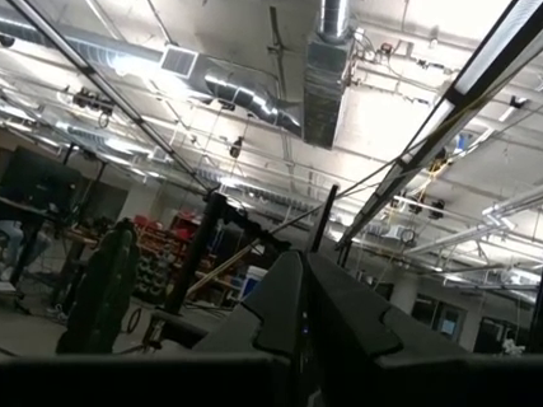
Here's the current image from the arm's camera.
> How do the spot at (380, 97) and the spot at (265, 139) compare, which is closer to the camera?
spot at (380, 97)
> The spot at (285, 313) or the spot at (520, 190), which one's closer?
spot at (285, 313)
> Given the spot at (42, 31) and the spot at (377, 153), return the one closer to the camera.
spot at (42, 31)
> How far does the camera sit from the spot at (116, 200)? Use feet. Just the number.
15.3
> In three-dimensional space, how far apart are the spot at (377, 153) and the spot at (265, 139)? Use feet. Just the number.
4.3
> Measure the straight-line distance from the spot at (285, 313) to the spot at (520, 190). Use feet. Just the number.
13.9
